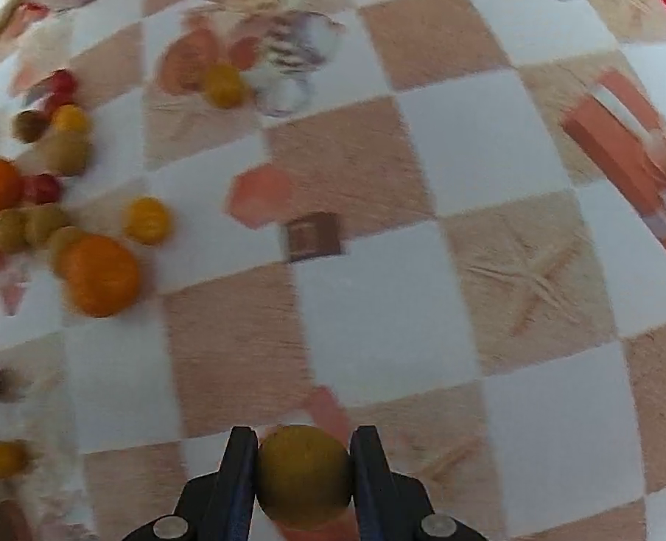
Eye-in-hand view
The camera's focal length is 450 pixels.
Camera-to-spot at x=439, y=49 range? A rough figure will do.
Approx. 8 inches.

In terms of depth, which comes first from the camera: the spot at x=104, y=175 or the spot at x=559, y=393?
The spot at x=559, y=393.

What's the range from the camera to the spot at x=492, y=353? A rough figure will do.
Approx. 6 inches.

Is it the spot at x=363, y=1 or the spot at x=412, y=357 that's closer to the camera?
The spot at x=412, y=357.

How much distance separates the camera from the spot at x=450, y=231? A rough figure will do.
Approx. 7 inches.

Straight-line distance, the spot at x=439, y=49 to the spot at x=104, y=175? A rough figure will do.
Approx. 7 inches.

